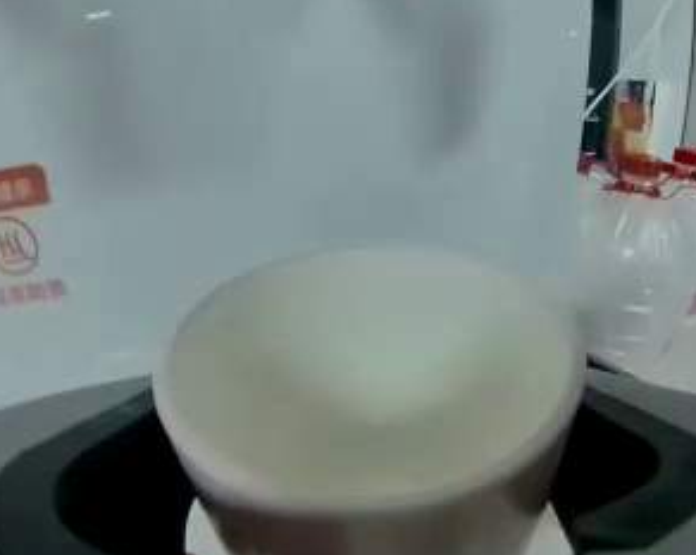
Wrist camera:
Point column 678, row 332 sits 50 cm from the camera.
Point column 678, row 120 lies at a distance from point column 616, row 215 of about 68 cm.
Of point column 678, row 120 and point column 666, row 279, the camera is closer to point column 666, row 279.
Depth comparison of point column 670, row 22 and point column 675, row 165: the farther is point column 670, row 22.
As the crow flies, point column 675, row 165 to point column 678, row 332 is 34 cm.
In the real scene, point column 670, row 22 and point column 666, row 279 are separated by 86 cm, point to point.
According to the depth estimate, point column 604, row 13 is 80 cm from the camera.
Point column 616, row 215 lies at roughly 47 cm from the camera.
